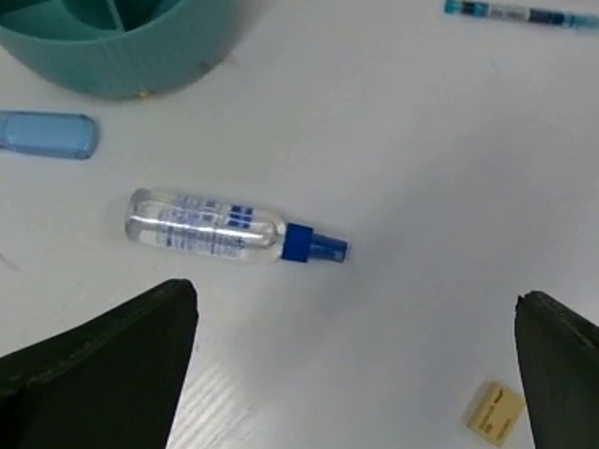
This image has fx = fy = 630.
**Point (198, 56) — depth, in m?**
0.387 meters

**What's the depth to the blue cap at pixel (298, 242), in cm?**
37.4 centimeters

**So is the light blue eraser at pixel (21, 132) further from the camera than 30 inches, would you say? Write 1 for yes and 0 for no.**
0

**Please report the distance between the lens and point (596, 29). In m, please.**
0.428 meters

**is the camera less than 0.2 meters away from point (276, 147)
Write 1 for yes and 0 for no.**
0

